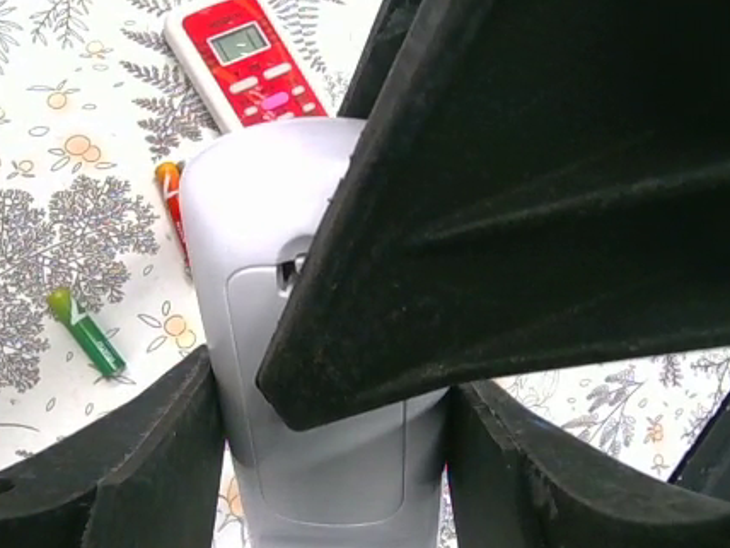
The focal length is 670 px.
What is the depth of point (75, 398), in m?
0.283
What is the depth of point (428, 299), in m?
0.092
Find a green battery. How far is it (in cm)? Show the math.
Pixel: (67, 309)
Edge pixels: (53, 291), (115, 372)
Apparent size = sqrt((115 - 53)^2 + (372 - 291)^2) = 102 px
Real size: about 4.3 cm
Depth = focal length * real size / apparent size = 670 * 4.3 / 102 = 28.2 cm
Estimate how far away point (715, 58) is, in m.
0.071
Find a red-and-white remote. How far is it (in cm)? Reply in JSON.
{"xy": [237, 53], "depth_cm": 32.4}
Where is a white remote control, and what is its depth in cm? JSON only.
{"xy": [343, 494], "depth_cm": 12.9}
